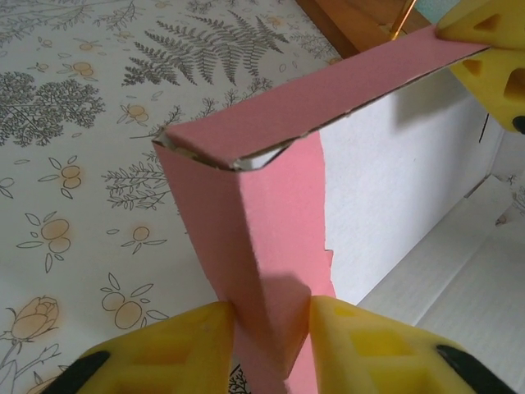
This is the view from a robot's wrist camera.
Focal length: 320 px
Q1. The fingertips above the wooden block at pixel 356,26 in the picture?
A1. No.

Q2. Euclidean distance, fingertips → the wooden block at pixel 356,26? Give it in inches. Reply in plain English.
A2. The wooden block at pixel 356,26 is located 11.8in from the end effector's fingertips.

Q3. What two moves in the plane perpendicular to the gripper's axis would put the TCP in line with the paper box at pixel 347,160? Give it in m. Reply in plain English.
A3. To line the gripper up with the paper box at pixel 347,160 in its own frame, it should move 0.027m to the right and 0.035m up.

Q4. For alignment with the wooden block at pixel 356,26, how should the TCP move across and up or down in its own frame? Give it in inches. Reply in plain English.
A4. Aligning the claw with the wooden block at pixel 356,26 in the end effector's frame takes 3.3in to the right and 3.4in up.

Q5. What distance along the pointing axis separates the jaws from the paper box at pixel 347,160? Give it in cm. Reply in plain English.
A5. The forward offset of the paper box at pixel 347,160 from the gripper's fingertips along the approach axis is 3.6cm.

